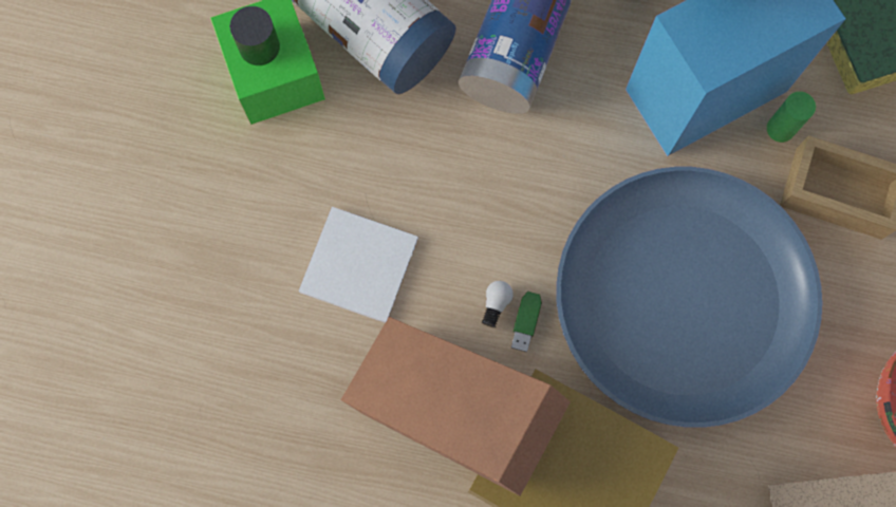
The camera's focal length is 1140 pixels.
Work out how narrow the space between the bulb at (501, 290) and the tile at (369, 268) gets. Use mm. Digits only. 62
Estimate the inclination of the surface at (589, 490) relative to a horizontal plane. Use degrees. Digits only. 0
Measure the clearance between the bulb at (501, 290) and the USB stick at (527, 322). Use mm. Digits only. 7
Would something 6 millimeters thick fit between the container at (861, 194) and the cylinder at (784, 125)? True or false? True
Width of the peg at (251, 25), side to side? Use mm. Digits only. 30
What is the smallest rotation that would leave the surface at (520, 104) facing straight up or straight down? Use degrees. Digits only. 90
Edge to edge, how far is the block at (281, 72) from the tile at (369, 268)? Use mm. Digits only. 85
